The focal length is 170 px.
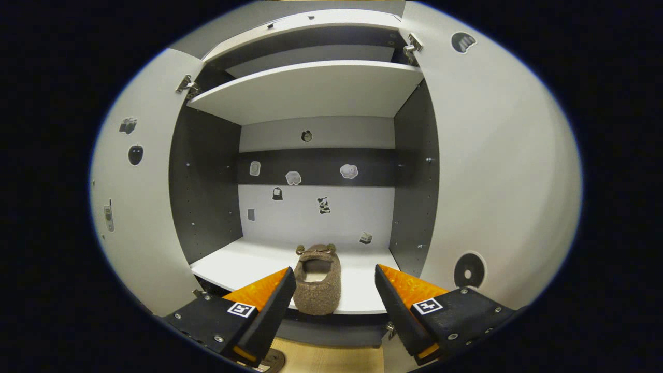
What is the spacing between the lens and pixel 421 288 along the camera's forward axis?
3.46 inches

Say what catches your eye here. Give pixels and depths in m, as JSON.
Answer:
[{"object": "shoe cabinet", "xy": [311, 90], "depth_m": 0.293}]

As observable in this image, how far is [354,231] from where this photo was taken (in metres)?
0.49

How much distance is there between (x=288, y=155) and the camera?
480 mm

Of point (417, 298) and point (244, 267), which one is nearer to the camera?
point (417, 298)

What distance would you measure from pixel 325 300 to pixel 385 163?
0.42 meters

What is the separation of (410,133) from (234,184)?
0.53 m

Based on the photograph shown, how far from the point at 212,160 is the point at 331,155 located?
1.135ft

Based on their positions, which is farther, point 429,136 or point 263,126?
point 263,126

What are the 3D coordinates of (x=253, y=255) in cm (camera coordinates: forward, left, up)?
(39.8, 22.7, -21.0)

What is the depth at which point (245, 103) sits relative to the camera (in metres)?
0.30

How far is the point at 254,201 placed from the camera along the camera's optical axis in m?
0.51

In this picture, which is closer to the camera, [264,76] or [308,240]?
[264,76]

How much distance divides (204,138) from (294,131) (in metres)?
0.27

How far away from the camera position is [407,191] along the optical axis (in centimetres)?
34.5

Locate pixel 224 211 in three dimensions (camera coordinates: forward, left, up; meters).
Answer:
(0.424, 0.334, -0.073)

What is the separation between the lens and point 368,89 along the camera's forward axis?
0.932ft

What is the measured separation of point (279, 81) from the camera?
239 mm
